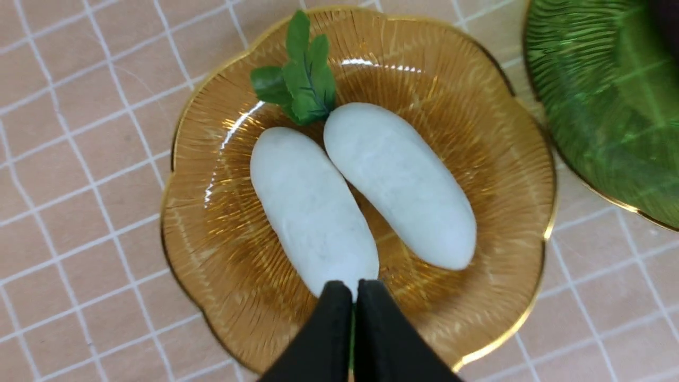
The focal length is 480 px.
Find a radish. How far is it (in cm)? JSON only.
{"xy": [313, 202], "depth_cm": 27.6}
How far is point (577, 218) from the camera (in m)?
0.31
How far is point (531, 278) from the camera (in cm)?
29.6
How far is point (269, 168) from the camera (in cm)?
28.2
